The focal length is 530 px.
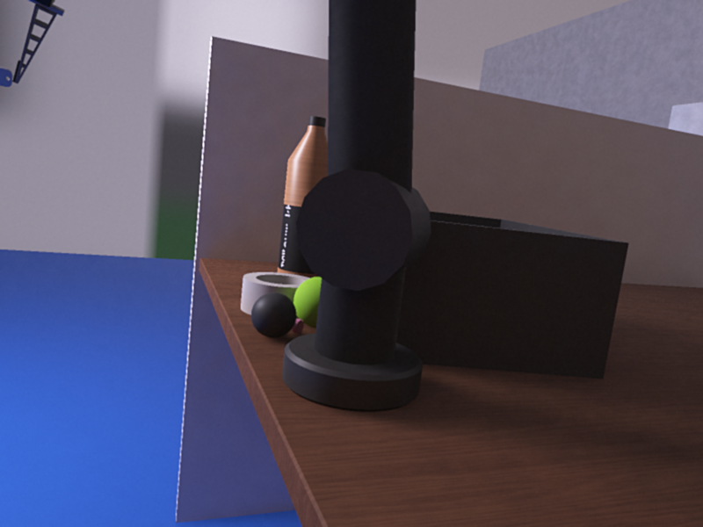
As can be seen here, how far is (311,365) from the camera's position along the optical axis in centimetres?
48.2

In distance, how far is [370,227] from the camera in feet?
1.507

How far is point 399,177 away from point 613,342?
1.855 ft

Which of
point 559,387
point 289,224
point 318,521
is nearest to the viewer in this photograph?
point 318,521

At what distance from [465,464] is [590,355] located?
32.2cm

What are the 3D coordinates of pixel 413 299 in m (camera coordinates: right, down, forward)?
(0.072, 0.042, 0.619)

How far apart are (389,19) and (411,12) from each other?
0.031m

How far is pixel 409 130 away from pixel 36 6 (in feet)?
1.467

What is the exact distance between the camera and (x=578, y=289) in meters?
0.635

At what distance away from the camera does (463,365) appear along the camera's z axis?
637 mm

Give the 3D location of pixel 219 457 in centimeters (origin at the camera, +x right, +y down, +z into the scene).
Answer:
(-32.6, 47.7, 131.0)

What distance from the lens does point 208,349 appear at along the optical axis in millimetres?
1255

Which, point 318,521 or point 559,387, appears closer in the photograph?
point 318,521

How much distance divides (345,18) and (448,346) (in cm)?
37.5

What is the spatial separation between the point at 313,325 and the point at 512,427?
1.038ft

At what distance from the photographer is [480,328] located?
0.632 meters

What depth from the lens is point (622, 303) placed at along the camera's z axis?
1.261 m

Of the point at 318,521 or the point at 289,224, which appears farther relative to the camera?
the point at 289,224

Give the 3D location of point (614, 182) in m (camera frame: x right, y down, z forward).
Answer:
(0.783, -0.242, 1.583)

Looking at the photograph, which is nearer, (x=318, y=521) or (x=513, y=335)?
(x=318, y=521)

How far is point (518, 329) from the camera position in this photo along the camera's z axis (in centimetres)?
63.6

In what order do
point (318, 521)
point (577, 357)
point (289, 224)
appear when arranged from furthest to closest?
point (289, 224)
point (577, 357)
point (318, 521)

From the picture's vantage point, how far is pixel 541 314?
63.6 centimetres
